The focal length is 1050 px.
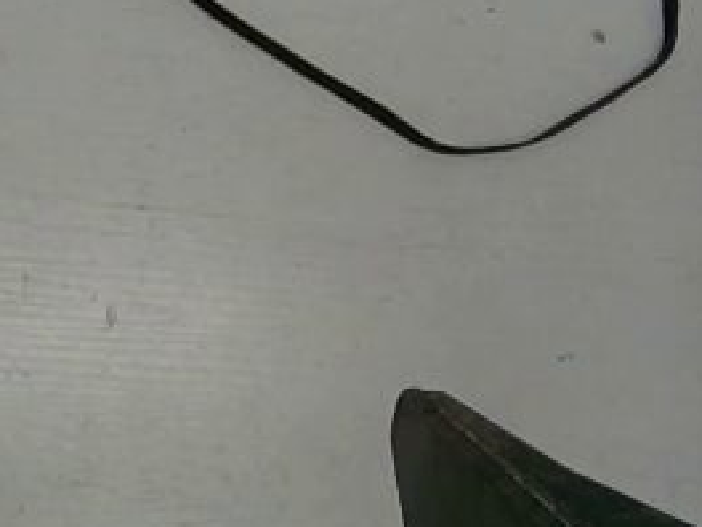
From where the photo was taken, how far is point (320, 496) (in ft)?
1.29

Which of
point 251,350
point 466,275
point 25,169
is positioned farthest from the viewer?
point 466,275

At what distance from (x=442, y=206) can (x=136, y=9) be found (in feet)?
0.47

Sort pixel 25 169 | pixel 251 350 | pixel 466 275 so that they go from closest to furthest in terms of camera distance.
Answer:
pixel 25 169 → pixel 251 350 → pixel 466 275

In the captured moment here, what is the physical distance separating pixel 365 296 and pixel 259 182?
61mm

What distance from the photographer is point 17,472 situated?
0.34 metres

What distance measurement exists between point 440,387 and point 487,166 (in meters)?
0.09

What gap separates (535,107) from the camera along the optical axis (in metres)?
0.46

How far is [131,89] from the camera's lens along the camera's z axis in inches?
14.78

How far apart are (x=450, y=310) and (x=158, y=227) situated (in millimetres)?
126

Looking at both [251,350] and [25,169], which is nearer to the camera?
[25,169]

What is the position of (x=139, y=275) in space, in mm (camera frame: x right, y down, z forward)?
(-76, 4, 369)

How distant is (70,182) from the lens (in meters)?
0.36

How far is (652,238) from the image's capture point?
485 mm

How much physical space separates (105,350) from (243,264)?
62 mm

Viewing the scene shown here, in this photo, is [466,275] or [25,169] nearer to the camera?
[25,169]

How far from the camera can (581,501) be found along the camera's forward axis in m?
0.10

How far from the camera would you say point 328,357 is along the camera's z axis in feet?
1.32

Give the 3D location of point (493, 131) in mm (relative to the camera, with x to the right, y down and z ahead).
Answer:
(56, -54, 451)

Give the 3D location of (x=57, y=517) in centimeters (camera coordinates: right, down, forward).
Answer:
(-10.0, 8.7, 34.4)

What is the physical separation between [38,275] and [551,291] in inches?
8.50

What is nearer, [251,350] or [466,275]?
[251,350]

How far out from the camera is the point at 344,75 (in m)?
0.42
